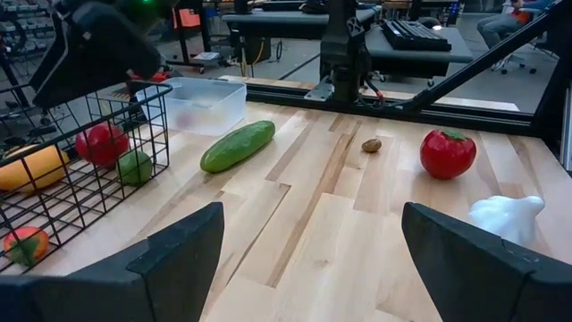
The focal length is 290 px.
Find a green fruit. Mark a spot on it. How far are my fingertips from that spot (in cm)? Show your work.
Where the fingertips would meet: at (315, 214), depth ≈ 11.0 cm
Green fruit: at (245, 139), depth ≈ 44.9 cm
Forward = object depth - fingertip depth = 44.9 - 11.0 = 33.9 cm
Right of the fingertips ≈ -7.7 cm
Down from the fingertips ≈ -5.6 cm
Total distance = sqrt(forward^2 + right^2 + down^2) = sqrt(33.9^2 + (-7.7)^2 + (-5.6)^2) = 35.2 cm
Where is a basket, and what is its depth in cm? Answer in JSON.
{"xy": [60, 192], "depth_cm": 38.5}
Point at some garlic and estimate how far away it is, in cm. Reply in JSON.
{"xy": [503, 215], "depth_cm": 28.1}
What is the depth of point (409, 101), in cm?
57.1
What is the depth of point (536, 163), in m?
0.440
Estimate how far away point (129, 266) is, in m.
0.061
